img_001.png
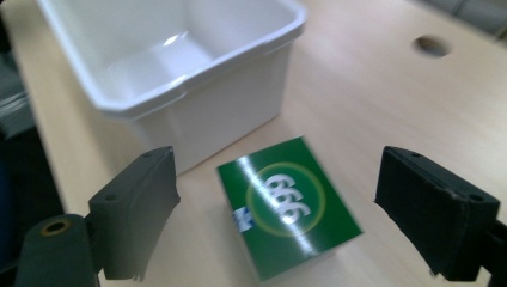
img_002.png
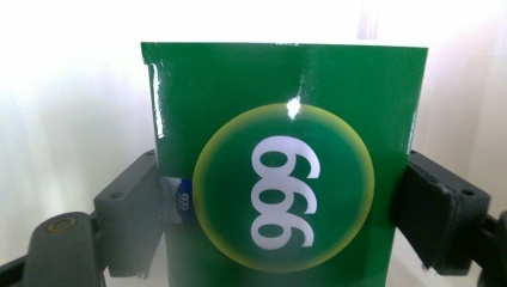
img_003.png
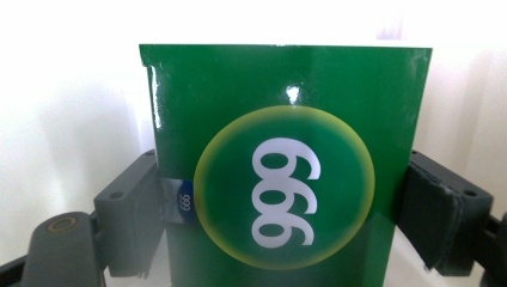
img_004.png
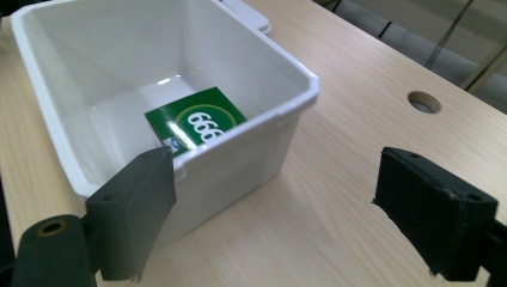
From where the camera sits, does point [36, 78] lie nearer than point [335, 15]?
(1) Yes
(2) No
(1)
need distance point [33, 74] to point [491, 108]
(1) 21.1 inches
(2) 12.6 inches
(1)
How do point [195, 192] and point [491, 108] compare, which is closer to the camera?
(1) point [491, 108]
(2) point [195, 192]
(2)
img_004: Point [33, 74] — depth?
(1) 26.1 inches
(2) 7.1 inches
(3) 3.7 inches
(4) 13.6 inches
(2)
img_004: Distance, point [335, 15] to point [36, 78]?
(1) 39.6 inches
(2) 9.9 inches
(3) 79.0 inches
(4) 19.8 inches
(4)
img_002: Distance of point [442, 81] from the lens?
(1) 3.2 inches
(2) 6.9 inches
(2)
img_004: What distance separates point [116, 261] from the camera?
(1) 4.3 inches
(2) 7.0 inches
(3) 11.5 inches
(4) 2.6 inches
(4)
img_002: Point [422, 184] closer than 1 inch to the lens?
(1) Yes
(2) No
(2)
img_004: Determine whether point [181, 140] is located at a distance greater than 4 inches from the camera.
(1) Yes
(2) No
(1)
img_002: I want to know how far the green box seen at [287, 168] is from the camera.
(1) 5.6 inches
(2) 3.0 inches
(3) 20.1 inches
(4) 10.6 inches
(2)
